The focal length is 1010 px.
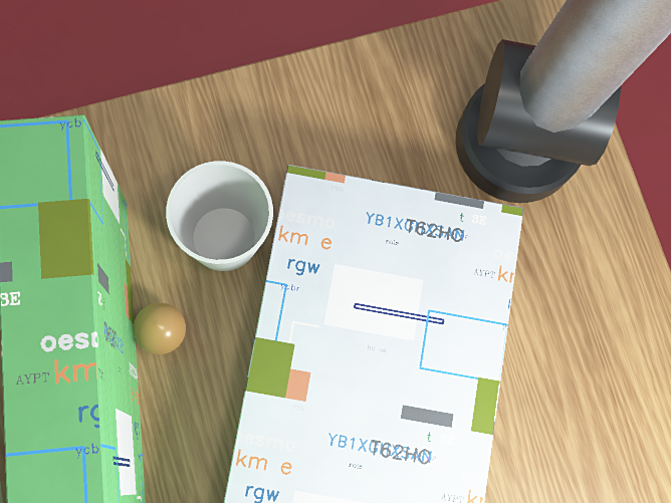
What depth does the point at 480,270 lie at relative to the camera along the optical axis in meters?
0.765

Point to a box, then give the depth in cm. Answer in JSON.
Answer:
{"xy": [372, 380], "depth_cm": 74.1}

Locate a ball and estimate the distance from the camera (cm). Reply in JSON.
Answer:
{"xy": [159, 328], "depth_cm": 75.5}

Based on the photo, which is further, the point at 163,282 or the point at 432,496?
the point at 163,282

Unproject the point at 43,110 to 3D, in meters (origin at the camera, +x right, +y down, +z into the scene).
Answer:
(-0.426, -0.205, 1.475)

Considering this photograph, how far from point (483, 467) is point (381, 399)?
89 mm

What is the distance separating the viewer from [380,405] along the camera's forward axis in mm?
737

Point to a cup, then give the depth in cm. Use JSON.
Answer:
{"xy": [219, 214], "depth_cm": 81.5}

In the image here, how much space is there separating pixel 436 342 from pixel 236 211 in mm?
196

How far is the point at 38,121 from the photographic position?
2.029 ft

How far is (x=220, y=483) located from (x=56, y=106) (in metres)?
0.868

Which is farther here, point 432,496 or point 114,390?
point 432,496

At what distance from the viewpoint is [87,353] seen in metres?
0.589

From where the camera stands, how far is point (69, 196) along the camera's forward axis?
0.609 metres

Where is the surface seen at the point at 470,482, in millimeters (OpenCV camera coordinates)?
(98, 167, 729)

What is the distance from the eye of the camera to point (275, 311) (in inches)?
29.42

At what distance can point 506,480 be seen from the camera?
78.7cm

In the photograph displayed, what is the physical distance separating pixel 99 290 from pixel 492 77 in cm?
33.5

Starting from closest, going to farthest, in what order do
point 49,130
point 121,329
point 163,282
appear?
point 49,130
point 121,329
point 163,282

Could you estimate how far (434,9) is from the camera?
1555 millimetres
